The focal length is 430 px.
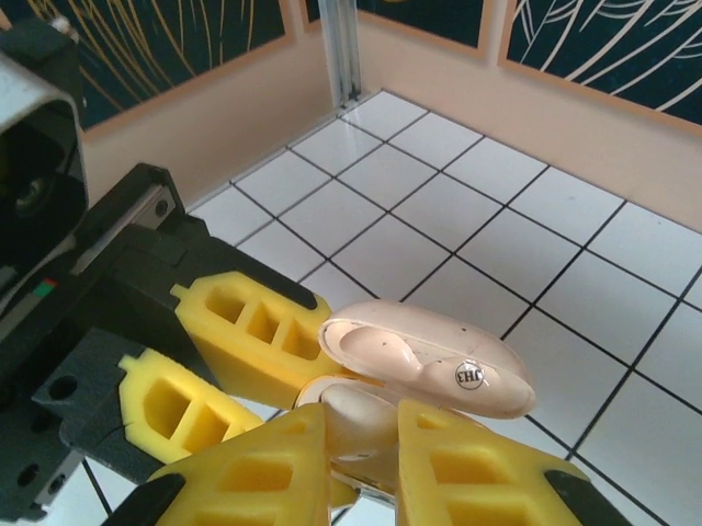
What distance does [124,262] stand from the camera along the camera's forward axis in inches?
4.52

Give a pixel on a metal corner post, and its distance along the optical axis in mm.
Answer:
(347, 49), 691 mm

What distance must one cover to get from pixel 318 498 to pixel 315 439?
0.01 m

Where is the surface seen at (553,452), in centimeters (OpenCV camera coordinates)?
(16.5, 15.0, 34.9)

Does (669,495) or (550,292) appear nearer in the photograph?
(669,495)

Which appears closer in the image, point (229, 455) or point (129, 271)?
point (229, 455)

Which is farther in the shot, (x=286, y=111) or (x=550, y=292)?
(x=286, y=111)

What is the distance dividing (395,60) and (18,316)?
654 millimetres

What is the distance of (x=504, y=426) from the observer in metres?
0.36

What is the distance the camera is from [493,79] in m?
0.55

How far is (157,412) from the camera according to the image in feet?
0.34

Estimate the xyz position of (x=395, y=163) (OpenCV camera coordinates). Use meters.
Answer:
(0.061, -0.141, 0.589)

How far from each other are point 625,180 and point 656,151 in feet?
0.16

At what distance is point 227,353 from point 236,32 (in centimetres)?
58.2

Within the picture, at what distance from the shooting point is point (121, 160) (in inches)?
21.89

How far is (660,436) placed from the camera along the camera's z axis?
1.141 ft

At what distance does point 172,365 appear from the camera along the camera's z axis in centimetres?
10.5

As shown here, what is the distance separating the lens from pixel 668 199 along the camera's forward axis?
0.47 meters
